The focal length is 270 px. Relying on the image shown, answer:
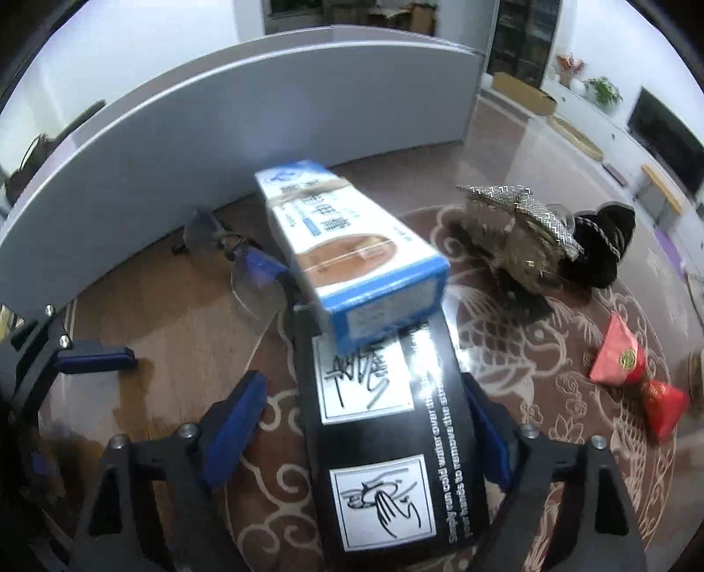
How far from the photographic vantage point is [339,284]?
81 millimetres

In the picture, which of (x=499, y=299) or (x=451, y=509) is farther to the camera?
(x=499, y=299)

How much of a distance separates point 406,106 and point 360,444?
0.241m

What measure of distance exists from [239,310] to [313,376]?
0.203ft

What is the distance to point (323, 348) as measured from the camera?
96mm

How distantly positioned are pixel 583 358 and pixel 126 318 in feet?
0.916

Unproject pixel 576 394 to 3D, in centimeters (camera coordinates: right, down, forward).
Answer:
(11.9, 5.0, 10.4)

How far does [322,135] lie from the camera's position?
0.586ft

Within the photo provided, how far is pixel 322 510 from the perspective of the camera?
6.7cm

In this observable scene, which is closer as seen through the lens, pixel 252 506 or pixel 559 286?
pixel 252 506

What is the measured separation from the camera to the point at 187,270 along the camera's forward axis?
0.141 meters

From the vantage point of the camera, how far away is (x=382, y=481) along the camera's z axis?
0.071 metres

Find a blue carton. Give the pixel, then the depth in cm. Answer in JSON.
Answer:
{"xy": [348, 260], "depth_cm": 8.8}

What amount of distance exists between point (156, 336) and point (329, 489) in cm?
12.1

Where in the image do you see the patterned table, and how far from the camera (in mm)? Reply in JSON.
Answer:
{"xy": [528, 352], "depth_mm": 117}

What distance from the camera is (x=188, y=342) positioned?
11.9cm

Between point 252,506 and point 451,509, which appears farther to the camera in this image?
point 252,506

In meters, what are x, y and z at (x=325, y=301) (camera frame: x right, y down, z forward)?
(-0.009, 0.000, 0.077)

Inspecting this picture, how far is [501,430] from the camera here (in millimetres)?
68
